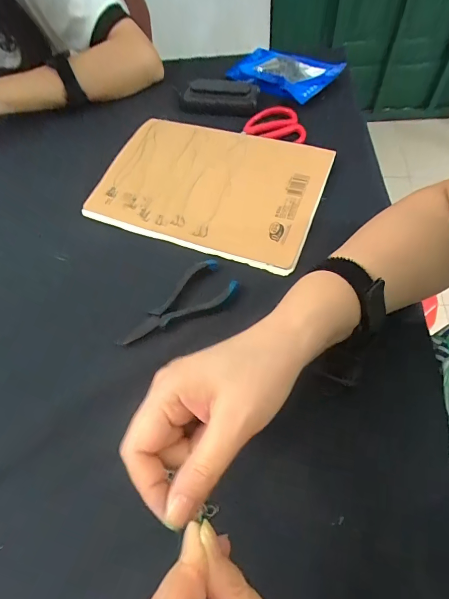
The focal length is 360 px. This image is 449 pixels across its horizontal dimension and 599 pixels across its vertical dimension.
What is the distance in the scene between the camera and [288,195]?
41.3cm

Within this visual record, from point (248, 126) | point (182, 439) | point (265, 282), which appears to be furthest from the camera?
point (248, 126)

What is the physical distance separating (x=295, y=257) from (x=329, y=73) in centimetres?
33.5

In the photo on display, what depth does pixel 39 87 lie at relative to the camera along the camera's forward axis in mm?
500

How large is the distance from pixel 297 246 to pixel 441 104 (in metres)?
1.736

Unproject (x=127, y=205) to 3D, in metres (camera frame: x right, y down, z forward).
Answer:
(-0.117, -0.114, 0.430)

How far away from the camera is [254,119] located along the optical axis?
1.596 ft

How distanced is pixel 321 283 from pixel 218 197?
0.698 ft

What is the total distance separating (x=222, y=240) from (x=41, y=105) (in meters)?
0.361

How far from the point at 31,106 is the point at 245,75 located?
0.317 meters

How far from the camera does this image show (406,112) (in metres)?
1.617

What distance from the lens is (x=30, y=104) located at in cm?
51.2

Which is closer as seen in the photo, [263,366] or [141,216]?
[263,366]

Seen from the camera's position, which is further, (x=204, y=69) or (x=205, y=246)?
(x=204, y=69)

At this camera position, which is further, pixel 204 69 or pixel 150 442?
pixel 204 69

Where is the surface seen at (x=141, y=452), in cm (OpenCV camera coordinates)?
(-4.5, 8.3, 19.3)

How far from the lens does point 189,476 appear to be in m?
0.188

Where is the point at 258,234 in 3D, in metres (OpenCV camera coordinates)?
(0.038, -0.071, 0.389)

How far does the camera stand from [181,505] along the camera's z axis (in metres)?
0.185

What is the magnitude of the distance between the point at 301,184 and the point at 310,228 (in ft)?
0.210

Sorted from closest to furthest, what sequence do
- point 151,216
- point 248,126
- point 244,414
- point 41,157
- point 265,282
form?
point 244,414, point 265,282, point 151,216, point 248,126, point 41,157

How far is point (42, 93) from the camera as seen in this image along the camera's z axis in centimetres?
50.5

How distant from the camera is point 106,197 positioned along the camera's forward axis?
0.435 meters
